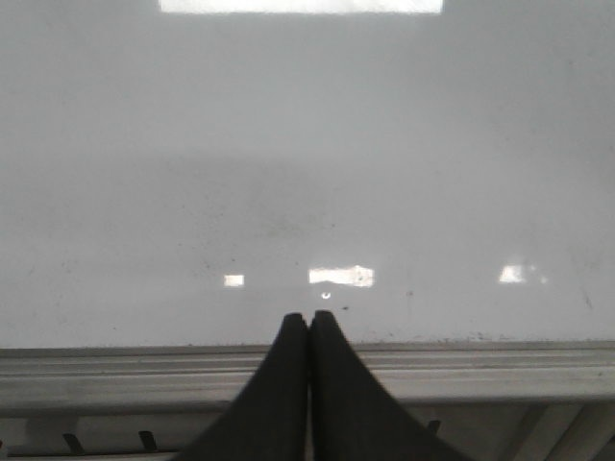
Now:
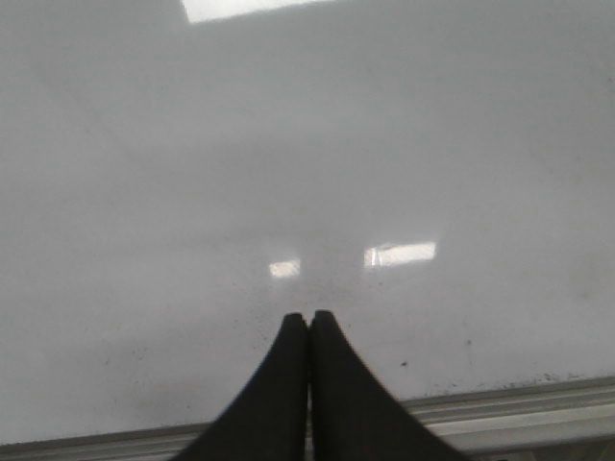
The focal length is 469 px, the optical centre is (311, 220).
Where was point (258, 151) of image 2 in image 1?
[228, 74]
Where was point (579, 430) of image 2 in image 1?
[505, 389]
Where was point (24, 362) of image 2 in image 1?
out of view
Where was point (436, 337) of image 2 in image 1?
[380, 286]
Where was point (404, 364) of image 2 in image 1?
[345, 308]
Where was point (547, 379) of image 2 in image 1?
[479, 338]
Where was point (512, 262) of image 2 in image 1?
[461, 222]
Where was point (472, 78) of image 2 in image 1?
[447, 40]
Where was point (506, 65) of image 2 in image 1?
[480, 35]
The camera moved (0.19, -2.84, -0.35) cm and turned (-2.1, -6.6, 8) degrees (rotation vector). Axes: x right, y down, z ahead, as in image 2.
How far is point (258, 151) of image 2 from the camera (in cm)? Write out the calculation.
Same point in image 1: (228, 74)
Lens distortion: small
Corrected for the turn = (228, 74) rotated by (2.1, 6.6, -8) degrees = (262, 67)
Shift in y = 67 − 151 = -84 px
Pixels from centre = 67 − 220 = -153 px
Depth = (focal length × move down − pixels from centre × move ahead) ÷ shift = (469 × (-2.84) − (-153) × (-0.35)) ÷ (-84) = (-1331.96 − 53.55) ÷ (-84) = -1385.51 ÷ (-84) = 16.5 cm
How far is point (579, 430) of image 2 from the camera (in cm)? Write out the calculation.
Same point in image 1: (505, 389)
Lens distortion: small
Corrected for the turn = (505, 389) rotated by (2.1, 6.6, -8) degrees = (591, 346)
Shift in y = 346 − 430 = -84 px
Pixels from centre = 346 − 220 = 126 px
Depth = (focal length × move down − pixels from centre × move ahead) ÷ shift = (469 × (-2.84) − 126 × (-0.35)) ÷ (-84) = (-1331.96 − (-44.1)) ÷ (-84) = -1287.86 ÷ (-84) = 15.3 cm
